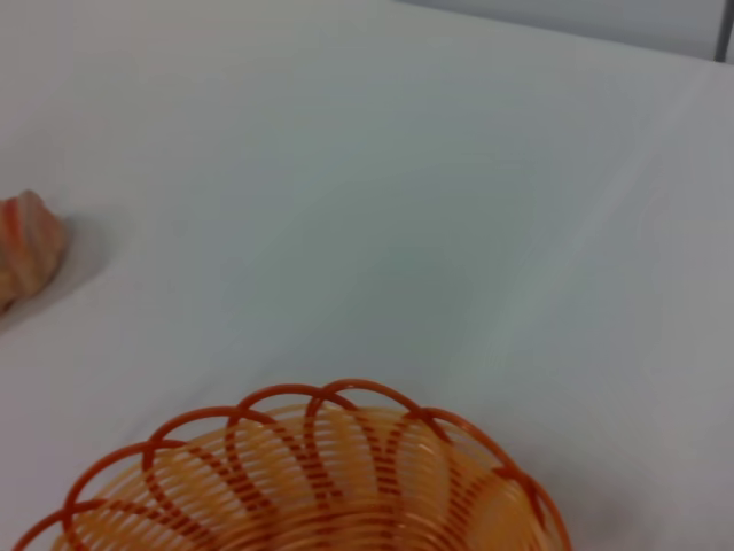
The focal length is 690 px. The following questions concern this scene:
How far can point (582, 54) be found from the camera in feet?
1.259

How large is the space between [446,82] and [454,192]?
0.280 ft

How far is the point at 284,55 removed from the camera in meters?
0.447

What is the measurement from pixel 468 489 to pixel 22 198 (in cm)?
27.4

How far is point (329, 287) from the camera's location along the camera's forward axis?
0.326 m

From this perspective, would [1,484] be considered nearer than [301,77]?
Yes

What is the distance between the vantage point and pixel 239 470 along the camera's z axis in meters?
0.272

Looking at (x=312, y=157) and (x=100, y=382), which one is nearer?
(x=100, y=382)

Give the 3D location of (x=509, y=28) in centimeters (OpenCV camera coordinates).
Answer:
(8.0, -14.6, 41.1)

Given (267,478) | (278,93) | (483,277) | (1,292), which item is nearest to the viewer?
(267,478)

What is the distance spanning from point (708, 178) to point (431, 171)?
0.128 m

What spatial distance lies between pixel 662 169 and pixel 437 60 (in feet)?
0.493

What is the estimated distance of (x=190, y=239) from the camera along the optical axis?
14.39 inches

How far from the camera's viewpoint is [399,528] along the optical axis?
24.9 cm

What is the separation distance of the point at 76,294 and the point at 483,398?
0.712 ft

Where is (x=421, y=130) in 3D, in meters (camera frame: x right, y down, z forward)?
(0.026, -0.080, 0.377)

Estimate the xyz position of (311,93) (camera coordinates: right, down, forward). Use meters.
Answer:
(-0.038, -0.110, 0.417)

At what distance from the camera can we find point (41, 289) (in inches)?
14.44

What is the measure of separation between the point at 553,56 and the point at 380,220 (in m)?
0.142

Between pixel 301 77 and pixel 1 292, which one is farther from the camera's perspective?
pixel 301 77

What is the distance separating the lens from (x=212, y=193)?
1.258 feet

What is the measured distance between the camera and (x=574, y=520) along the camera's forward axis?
0.241 metres

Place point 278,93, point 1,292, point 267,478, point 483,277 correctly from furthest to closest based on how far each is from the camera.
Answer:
1. point 278,93
2. point 1,292
3. point 483,277
4. point 267,478
